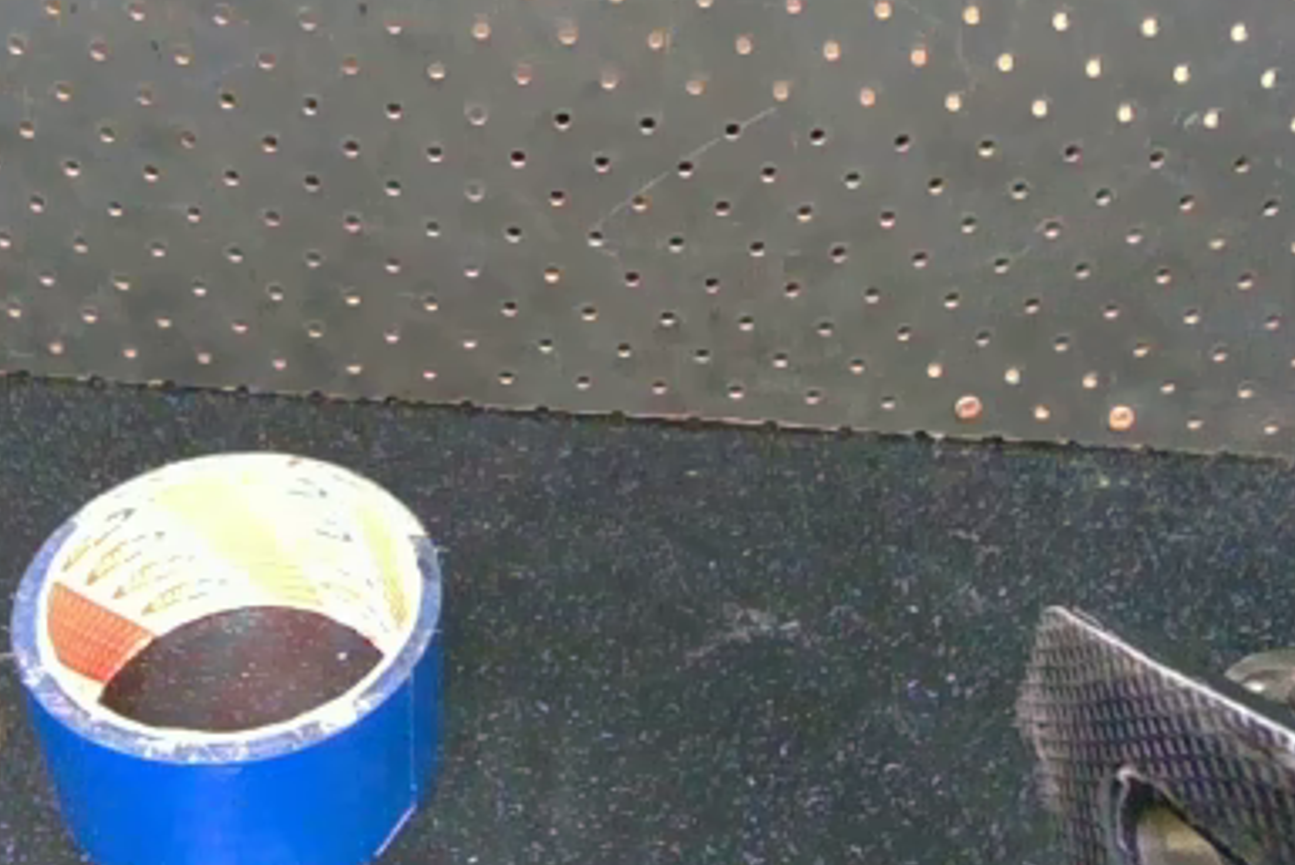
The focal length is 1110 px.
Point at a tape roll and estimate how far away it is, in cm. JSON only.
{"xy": [274, 802], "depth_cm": 21.5}
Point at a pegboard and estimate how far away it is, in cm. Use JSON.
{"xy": [916, 52], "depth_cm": 32.2}
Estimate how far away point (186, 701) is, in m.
0.271
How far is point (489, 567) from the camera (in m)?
0.317
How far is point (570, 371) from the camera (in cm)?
37.3
